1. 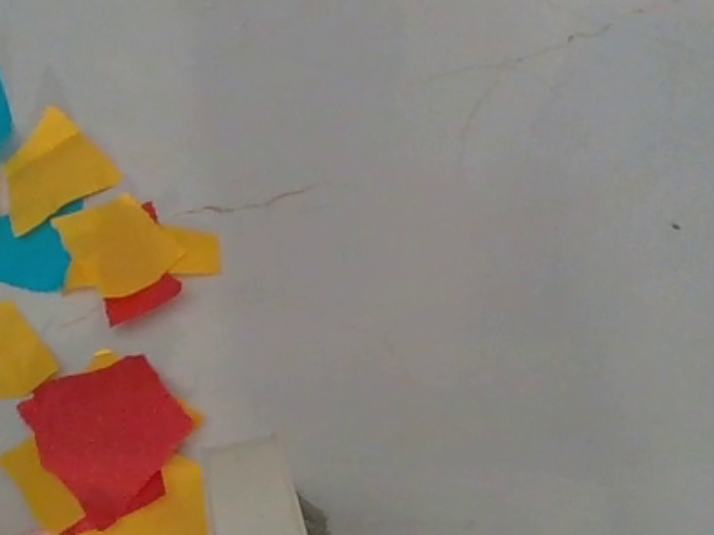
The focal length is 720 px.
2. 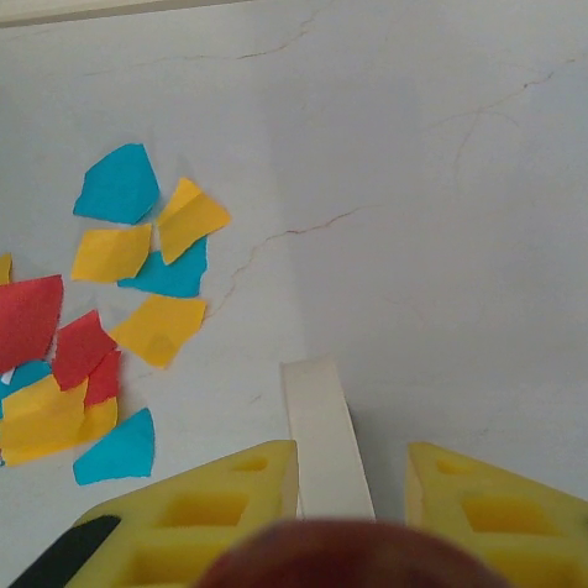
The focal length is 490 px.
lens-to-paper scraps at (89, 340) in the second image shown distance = 12 inches
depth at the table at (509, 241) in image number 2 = 11 inches
